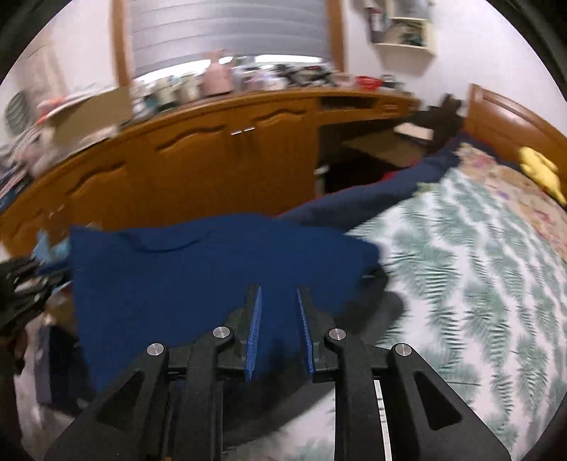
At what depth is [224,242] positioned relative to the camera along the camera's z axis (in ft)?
0.777

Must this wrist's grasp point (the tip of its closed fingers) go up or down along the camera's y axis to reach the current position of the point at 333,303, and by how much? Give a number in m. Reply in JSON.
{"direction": "down", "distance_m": 0.026}

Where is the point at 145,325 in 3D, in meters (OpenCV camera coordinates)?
(-0.109, 0.074, 0.144)

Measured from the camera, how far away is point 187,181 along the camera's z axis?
0.739 m

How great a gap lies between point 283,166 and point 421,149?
84.7 centimetres

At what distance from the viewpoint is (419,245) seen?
1.285 ft

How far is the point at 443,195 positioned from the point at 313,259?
1.985ft

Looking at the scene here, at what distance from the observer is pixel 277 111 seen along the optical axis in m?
0.782

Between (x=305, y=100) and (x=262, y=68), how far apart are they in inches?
18.02

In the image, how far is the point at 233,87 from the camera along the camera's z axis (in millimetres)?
862

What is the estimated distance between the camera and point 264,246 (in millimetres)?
231

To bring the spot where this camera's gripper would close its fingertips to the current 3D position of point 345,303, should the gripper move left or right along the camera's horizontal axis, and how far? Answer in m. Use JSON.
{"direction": "right", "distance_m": 0.062}

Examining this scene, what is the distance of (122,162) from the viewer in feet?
1.809

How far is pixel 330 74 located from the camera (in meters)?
0.972

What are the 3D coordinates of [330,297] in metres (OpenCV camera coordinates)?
(0.049, 0.058, 0.192)

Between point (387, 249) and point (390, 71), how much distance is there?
197.1 centimetres

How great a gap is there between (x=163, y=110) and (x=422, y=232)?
0.903 metres

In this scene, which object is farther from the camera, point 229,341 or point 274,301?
point 274,301

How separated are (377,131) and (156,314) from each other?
5.170ft

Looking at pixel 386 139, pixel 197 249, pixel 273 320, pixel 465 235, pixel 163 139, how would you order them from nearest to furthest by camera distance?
pixel 273 320 → pixel 197 249 → pixel 465 235 → pixel 163 139 → pixel 386 139

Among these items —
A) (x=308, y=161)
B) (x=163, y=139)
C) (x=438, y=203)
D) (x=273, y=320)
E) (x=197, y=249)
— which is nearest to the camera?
(x=273, y=320)

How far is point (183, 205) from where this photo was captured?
2.553 feet

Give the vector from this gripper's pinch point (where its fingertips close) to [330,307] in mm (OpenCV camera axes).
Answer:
(47, 29, 56)

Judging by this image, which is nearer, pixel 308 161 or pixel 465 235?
pixel 465 235

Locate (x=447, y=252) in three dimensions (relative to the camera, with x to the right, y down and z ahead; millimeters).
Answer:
(362, 37, 360)

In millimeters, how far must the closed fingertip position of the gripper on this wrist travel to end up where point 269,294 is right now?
62

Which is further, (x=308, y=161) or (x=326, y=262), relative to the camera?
(x=308, y=161)
